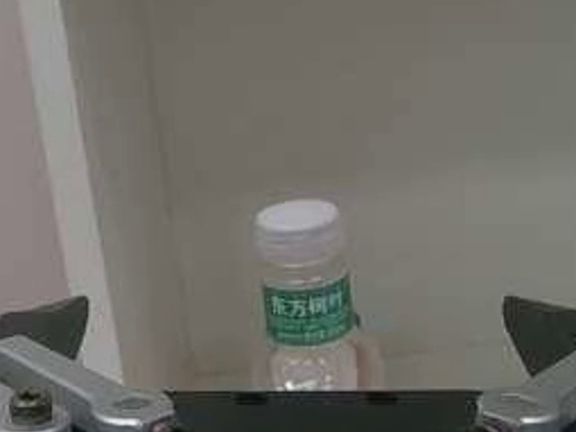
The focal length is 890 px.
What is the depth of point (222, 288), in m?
0.668
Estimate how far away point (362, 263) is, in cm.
66.1
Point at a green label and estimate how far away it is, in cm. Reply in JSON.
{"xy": [306, 317], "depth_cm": 40.0}
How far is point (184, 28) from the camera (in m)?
0.627
